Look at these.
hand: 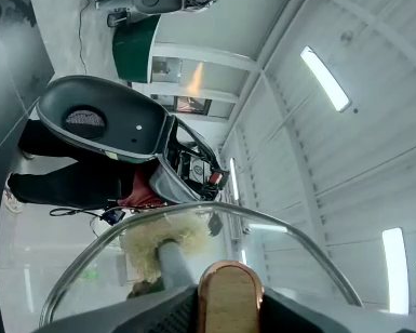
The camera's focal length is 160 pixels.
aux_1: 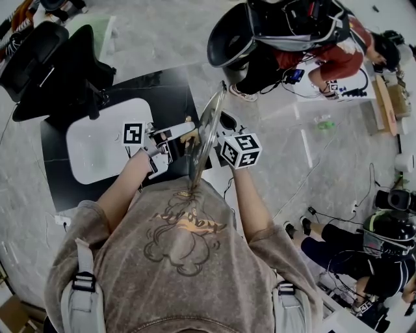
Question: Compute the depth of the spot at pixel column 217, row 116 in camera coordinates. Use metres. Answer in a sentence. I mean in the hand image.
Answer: Looking through the camera, the spot at pixel column 217, row 116 is about 4.73 m away.

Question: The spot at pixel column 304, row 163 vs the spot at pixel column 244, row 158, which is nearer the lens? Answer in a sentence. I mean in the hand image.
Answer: Comparing how far the spot at pixel column 304, row 163 and the spot at pixel column 244, row 158 are from the camera, the nearer is the spot at pixel column 304, row 163.

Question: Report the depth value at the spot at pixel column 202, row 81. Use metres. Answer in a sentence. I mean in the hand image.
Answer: From where the picture was taken, the spot at pixel column 202, row 81 is about 3.72 m away.

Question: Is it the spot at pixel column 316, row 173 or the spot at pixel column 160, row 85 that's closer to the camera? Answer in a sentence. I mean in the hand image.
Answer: The spot at pixel column 316, row 173 and the spot at pixel column 160, row 85 differ in depth, and the closer of them is the spot at pixel column 316, row 173.

